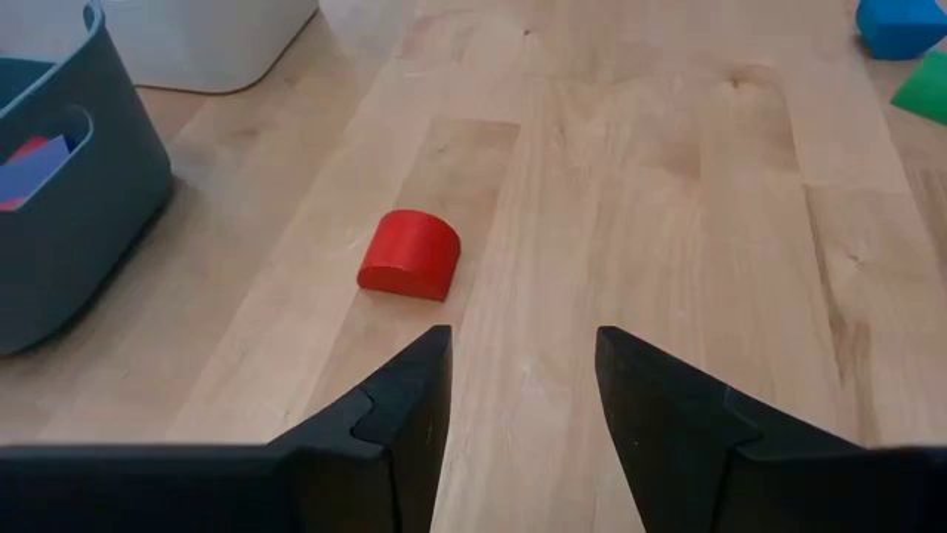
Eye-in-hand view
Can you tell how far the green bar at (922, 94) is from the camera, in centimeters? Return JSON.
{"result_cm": 24.5}
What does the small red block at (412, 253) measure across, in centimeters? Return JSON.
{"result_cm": 3.6}
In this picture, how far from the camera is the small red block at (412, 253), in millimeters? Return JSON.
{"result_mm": 191}
